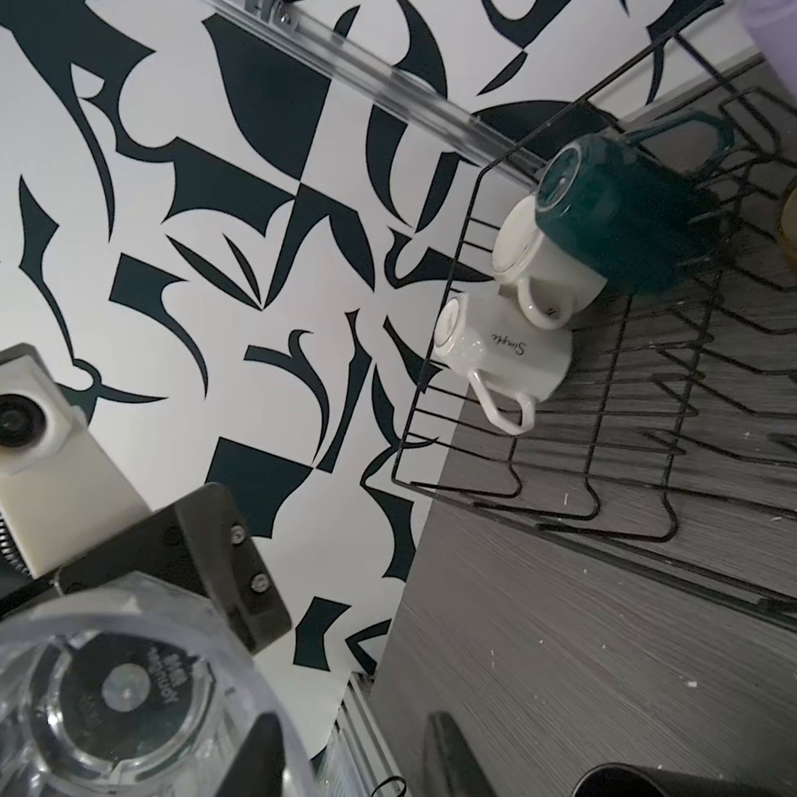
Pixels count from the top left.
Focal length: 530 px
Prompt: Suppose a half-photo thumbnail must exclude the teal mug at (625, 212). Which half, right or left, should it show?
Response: left

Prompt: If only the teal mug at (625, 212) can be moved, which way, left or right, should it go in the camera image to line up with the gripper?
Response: left

